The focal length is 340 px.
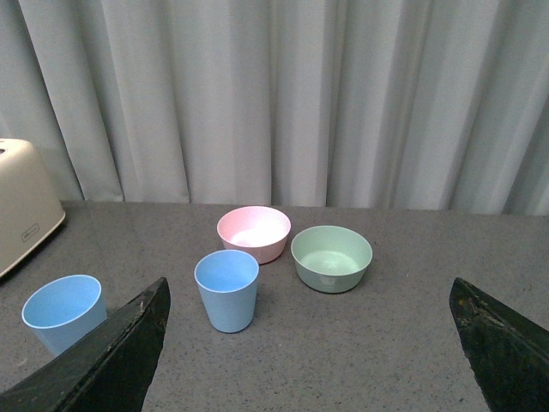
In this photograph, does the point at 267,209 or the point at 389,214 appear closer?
the point at 267,209

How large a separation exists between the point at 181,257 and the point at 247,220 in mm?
129

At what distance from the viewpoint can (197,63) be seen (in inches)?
22.65

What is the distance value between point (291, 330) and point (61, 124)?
538mm

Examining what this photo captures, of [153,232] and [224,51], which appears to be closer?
[224,51]

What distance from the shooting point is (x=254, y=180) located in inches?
26.89

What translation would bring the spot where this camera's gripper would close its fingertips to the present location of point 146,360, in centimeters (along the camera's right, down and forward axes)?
(-4.0, 1.5, -1.6)

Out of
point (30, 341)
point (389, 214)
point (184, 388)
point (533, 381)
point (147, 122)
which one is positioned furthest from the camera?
point (389, 214)

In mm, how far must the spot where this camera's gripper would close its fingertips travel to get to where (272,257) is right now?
442

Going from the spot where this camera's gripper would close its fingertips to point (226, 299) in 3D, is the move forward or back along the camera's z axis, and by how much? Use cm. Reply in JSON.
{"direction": "forward", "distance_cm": 28.4}

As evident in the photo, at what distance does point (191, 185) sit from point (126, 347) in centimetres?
66.1

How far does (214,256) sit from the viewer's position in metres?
0.43

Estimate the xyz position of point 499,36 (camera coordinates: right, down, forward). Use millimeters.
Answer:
(372, -287, 559)

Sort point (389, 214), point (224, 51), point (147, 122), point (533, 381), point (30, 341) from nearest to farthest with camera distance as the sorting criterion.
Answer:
point (533, 381), point (30, 341), point (224, 51), point (147, 122), point (389, 214)

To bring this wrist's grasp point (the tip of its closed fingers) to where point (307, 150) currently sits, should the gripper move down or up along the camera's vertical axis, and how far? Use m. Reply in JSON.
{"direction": "up", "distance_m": 0.136}

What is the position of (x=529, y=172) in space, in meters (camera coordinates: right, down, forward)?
(0.506, -0.074, 0.672)

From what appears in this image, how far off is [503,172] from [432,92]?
0.21 meters

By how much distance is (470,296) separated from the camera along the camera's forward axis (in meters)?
0.09

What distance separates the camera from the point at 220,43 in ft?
1.80

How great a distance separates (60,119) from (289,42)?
16.69 inches

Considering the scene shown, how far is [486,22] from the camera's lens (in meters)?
0.52

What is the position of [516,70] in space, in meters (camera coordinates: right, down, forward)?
(0.416, -0.240, 0.582)

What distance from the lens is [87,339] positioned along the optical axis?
0.239ft

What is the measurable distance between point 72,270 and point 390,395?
0.49 metres

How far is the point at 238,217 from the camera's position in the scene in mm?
599

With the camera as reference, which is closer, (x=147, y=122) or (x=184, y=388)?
(x=184, y=388)

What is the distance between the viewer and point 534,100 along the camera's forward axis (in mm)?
576
